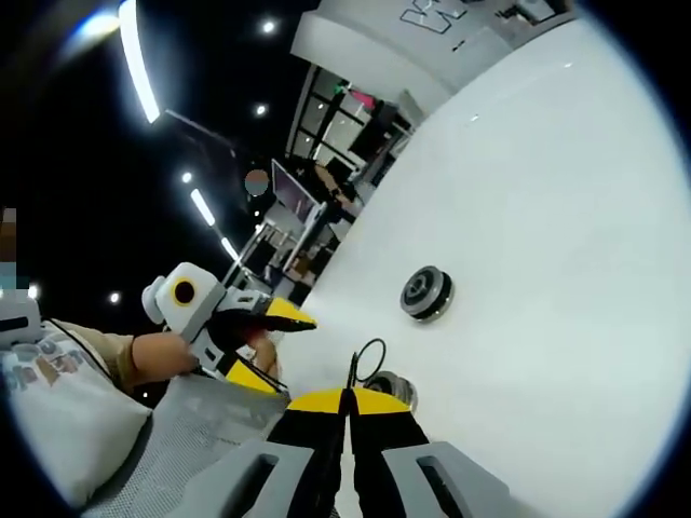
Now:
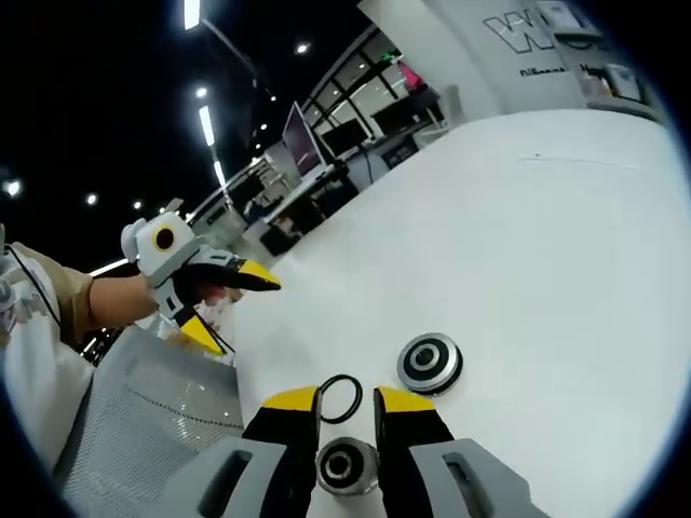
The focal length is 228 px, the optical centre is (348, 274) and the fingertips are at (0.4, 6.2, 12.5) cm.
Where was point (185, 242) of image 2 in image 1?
[208, 290]
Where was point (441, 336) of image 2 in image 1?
[428, 267]
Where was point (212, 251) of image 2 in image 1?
[239, 293]
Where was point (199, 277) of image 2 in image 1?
[233, 323]
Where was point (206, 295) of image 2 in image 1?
[247, 338]
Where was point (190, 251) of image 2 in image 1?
[217, 298]
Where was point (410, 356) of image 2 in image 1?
[407, 289]
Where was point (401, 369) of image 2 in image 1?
[403, 304]
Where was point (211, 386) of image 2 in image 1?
[268, 415]
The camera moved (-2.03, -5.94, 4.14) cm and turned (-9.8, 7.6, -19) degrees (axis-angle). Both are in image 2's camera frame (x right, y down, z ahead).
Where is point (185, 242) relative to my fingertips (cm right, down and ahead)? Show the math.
In image 1: (208, 290)
Lens distortion: large, but it has little effect on this depth
With the camera's turn undone = (208, 290) rotated by (9.8, -7.6, 19) degrees = (169, 193)
Shift in y = 193 − 242 = -49 px
Pixels from centre = 193 − 274 = -81 px
Depth = (focal length × move down − pixels from centre × move ahead) ÷ shift = (228 × (-5.94) − (-81) × 4.14) ÷ (-49) = (-1354.32 − (-335.34)) ÷ (-49) = -1018.98 ÷ (-49) = 20.8 cm
Right of the camera ≈ -18.4 cm
Down from the camera ≈ -3.6 cm
From the fingertips = (right, down, depth) − fingertips = (-18.4, -3.6, 20.8) − (0.4, 6.2, 12.5) = (-18.8, -9.8, 8.3) cm
If I closed now, would that point be between the fingertips? no
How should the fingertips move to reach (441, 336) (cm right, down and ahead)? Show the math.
In image 1: (428, 267)
Lens distortion: small
With the camera's turn undone = (428, 267) rotated by (9.8, -7.6, 19) degrees = (401, 250)
Shift in y = 250 − 336 = -86 px
Pixels from centre = 250 − 274 = -24 px
Depth = (focal length × move down − pixels from centre × move ahead) ÷ shift = (228 × (-5.94) − (-24) × 4.14) ÷ (-86) = (-1354.32 − (-99.36)) ÷ (-86) = -1254.96 ÷ (-86) = 14.6 cm
Right of the camera ≈ 6.4 cm
Down from the camera ≈ 4.3 cm
From the fingertips = (right, down, depth) − fingertips = (6.4, 4.3, 14.6) − (0.4, 6.2, 12.5) = (6.0, -1.9, 2.1) cm
If I closed now, would that point be between the fingertips? no
